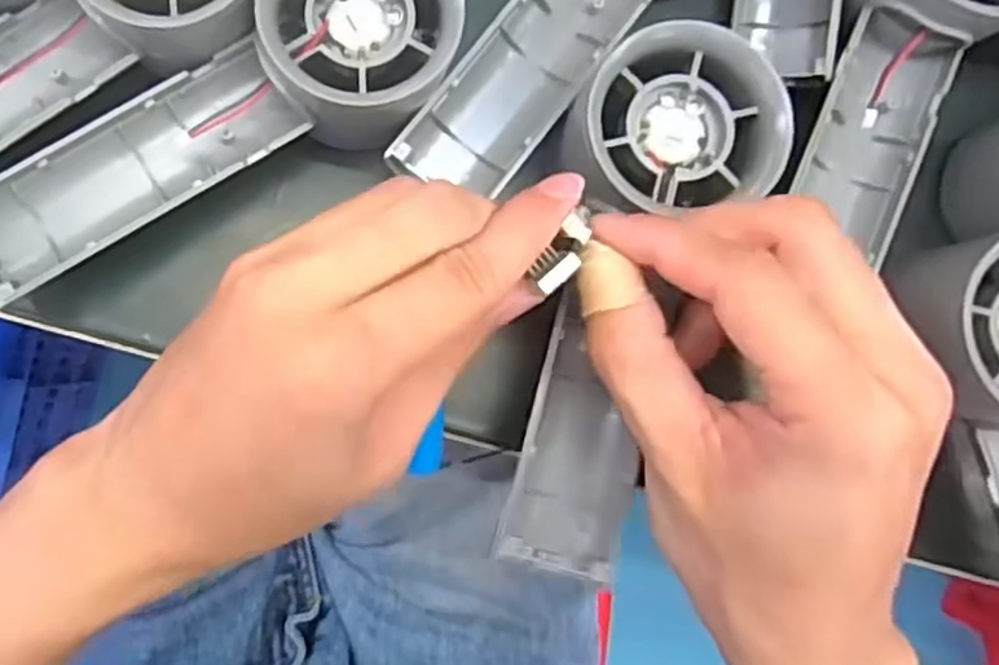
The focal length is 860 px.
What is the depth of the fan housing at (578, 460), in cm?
24.9
